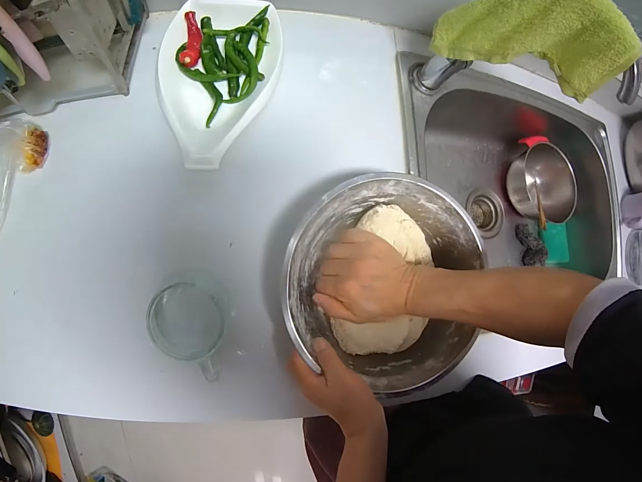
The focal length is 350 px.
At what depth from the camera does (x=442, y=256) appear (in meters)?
0.445

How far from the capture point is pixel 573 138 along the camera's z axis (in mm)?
694

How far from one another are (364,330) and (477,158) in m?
0.565

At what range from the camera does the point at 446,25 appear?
14.40 inches

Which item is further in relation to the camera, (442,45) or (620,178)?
(620,178)

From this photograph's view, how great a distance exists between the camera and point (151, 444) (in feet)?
3.563

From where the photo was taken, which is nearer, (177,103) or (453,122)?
(177,103)

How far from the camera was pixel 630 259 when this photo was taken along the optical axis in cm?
63.6

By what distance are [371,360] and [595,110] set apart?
0.877 metres

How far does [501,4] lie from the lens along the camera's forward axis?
0.282m

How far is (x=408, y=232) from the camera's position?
417 mm

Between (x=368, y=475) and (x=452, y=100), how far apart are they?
0.735 meters

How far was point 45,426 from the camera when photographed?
0.816 m

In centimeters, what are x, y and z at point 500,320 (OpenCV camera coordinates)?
(17.0, 7.4, 29.1)

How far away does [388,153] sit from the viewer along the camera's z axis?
476mm

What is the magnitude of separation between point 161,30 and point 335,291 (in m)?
0.457

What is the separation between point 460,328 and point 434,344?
1.56 inches

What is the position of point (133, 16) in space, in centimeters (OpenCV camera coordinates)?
(-24.8, -30.1, 33.7)

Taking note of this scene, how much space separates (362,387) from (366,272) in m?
0.119

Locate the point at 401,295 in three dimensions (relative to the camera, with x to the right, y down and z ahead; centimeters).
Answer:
(8.7, 5.8, 36.4)
